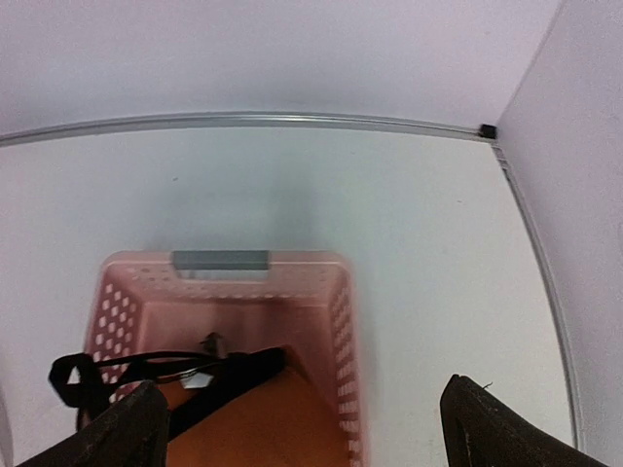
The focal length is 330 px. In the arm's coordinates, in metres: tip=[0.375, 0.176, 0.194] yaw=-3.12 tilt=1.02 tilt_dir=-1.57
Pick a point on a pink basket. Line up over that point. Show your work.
Pink basket: pixel (159, 301)
Spot straight below the gripper: (298, 414)
Offset right in the image ≈ -0.138 m
Offset up in the image ≈ 0.103 m
Image right, in the arm's axes = (cos(yaw), sin(yaw)) = (cos(-3.12), sin(-3.12)) = (-1.000, -0.022)
Image up, in the arm's axes = (-sin(yaw), cos(yaw)) = (0.022, -1.000)
Move = offset right × image right + offset up × image up = -0.138 × (-1.000, -0.022) + 0.103 × (0.022, -1.000) = (0.140, -0.100) m
Goal = tip + move = (0.375, 0.176) + (0.140, -0.100) = (0.515, 0.076) m
Length of the move = √(0.140² + (-0.100)²) = 0.172 m
Already lined up (within 0.02 m)? 0.172 ≥ 0.02, so no
